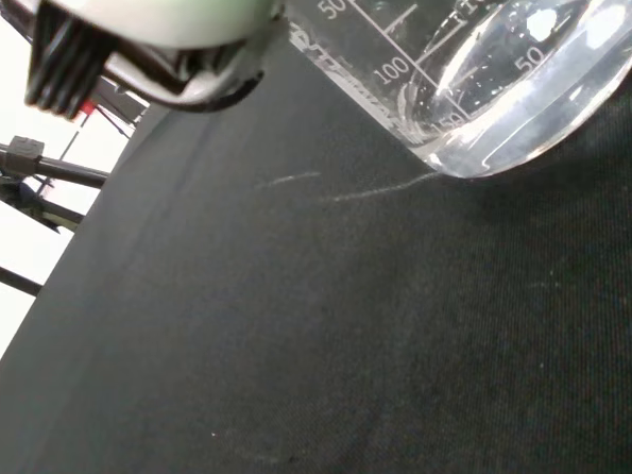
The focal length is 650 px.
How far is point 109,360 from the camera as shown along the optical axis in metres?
0.305

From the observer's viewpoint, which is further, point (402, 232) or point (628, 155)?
point (402, 232)

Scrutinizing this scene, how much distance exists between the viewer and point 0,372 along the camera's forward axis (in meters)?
0.499

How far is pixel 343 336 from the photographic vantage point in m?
0.164

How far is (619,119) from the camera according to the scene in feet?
0.428

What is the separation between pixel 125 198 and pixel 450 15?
1.383 ft

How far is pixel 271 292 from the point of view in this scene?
0.211m

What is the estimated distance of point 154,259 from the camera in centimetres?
34.5

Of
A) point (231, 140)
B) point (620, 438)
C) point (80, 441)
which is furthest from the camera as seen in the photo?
point (231, 140)

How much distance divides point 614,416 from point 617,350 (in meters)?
0.011

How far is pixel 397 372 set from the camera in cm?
14.0

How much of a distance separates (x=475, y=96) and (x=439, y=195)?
36mm

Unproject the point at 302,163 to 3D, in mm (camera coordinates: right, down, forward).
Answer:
(-5, -29, 256)

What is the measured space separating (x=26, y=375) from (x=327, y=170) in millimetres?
295

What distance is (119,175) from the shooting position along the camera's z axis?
597 mm

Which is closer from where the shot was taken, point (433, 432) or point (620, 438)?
point (620, 438)

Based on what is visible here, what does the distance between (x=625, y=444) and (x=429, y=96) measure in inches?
3.06

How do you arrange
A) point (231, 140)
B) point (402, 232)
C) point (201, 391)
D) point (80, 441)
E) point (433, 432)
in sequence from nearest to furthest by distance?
point (433, 432) < point (402, 232) < point (201, 391) < point (80, 441) < point (231, 140)

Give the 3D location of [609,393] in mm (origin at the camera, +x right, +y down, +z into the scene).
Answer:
(45, 24, 99)

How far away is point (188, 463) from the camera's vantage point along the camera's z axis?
189mm

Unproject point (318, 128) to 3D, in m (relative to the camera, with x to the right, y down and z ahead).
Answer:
(0.001, -0.044, 0.264)

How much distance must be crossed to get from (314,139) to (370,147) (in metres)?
0.048

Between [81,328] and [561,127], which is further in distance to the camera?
[81,328]
